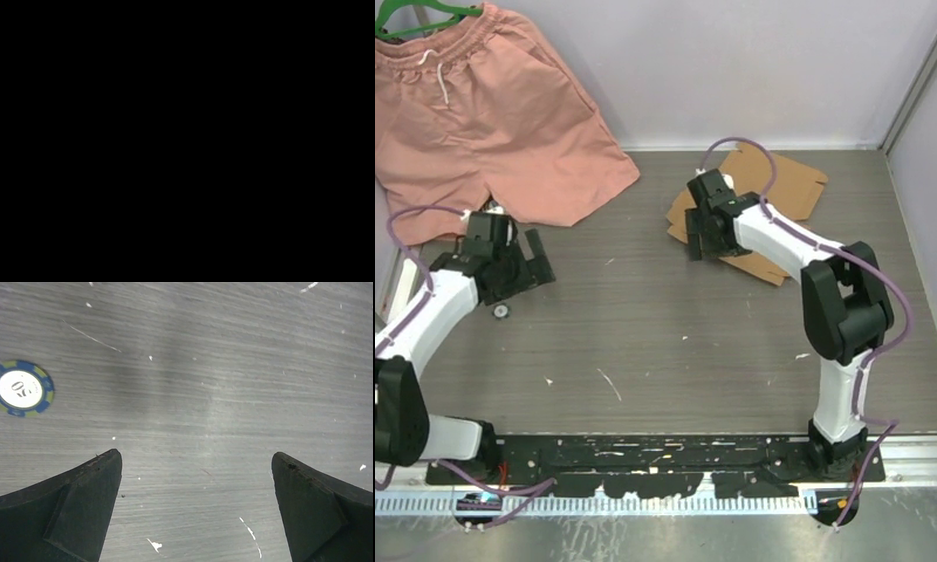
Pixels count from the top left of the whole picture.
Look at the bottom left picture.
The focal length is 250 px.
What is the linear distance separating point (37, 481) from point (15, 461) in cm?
2.3

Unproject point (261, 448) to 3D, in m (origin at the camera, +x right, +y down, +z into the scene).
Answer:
(0.079, 0.028, 0.262)

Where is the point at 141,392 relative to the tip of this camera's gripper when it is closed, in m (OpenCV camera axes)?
(-0.042, -0.042, 0.060)

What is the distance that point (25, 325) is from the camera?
0.174 metres

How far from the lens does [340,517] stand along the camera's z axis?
0.239ft

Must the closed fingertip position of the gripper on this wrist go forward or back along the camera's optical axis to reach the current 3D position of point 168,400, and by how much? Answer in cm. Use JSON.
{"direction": "forward", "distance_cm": 6.9}

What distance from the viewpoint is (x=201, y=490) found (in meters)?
0.257

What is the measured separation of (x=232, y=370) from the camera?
226 millimetres

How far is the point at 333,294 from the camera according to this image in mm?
231

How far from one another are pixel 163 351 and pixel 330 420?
0.207 m

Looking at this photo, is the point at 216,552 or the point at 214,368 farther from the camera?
the point at 216,552

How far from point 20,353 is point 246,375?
0.583 ft

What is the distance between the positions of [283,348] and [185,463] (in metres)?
0.144

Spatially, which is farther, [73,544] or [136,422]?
[136,422]

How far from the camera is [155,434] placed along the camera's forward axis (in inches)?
8.82

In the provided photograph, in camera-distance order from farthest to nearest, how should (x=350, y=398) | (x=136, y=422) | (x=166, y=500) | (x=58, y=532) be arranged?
1. (x=350, y=398)
2. (x=166, y=500)
3. (x=136, y=422)
4. (x=58, y=532)

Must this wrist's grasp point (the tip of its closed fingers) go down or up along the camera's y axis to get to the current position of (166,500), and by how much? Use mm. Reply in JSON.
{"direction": "down", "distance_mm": 58}

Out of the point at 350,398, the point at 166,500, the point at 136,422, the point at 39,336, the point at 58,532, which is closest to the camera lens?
the point at 58,532

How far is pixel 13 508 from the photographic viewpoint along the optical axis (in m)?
0.064

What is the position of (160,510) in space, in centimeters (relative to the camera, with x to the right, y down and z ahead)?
(-2.5, 8.8, 25.1)

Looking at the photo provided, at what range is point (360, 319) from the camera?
0.812ft

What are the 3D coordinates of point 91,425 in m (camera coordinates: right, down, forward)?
(-0.076, 0.003, 0.206)

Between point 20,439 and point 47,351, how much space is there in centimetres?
7.0

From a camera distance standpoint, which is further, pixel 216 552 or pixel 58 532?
pixel 216 552

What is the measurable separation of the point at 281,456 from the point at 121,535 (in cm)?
18.8

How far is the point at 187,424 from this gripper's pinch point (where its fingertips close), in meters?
0.083

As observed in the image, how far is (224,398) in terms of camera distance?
23.2 cm
